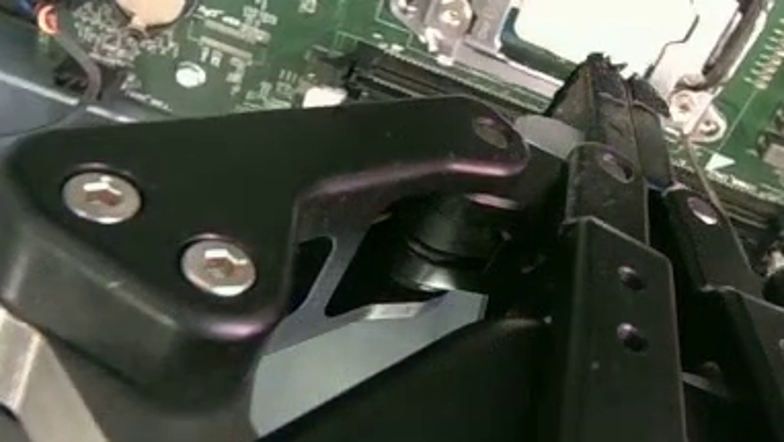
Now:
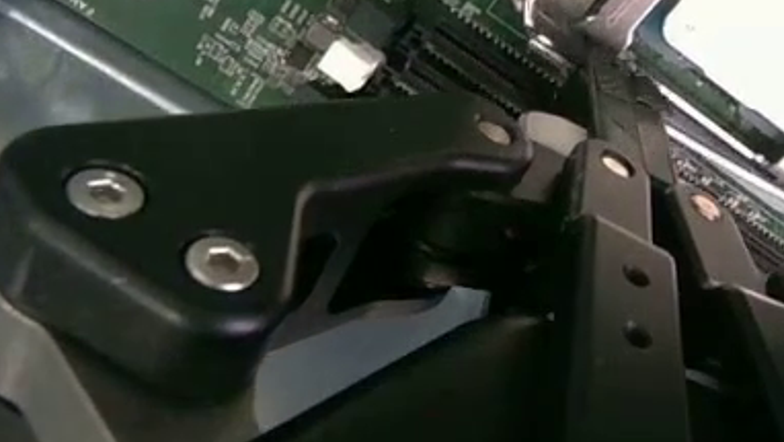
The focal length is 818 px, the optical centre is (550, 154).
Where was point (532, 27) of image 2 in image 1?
[436, 51]
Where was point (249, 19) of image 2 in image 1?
[262, 88]
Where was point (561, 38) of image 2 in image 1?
[456, 53]
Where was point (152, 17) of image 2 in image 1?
[204, 101]
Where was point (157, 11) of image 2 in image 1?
[205, 96]
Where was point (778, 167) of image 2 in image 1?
hidden
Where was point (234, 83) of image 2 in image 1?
hidden
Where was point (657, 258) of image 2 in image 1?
on the gripper
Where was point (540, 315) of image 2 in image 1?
on the gripper
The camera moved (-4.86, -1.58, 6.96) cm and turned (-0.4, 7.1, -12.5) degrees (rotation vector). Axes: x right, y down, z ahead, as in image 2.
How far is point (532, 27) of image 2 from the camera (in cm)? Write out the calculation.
Match in image 1: (436, 51)
Lens distortion: small
Without the rotation = (436, 51) rotated by (0.4, -7.1, 12.5) degrees = (358, 9)
Parallax in x = 358 - 532 = -174 px
Pixels from centre = 358 - 550 = -192 px
Depth = (focal length · move right - pixels from centre · move ahead) / parallax = (818 · (-4.86) - (-192) · 6.96) / (-174) = (-3975.48 - (-1336.32)) / (-174) = -2639.16 / (-174) = 15.2 cm
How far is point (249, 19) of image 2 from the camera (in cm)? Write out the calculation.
Match in image 1: (262, 88)
Lens distortion: small
Without the rotation = (262, 88) rotated by (0.4, -7.1, 12.5) degrees = (166, 3)
Parallax in x = 166 - 249 = -83 px
Pixels from centre = 166 - 550 = -384 px
Depth = (focal length · move right - pixels from centre · move ahead) / parallax = (818 · (-4.86) - (-384) · 6.96) / (-83) = (-3975.48 - (-2672.64)) / (-83) = -1302.84 / (-83) = 15.7 cm
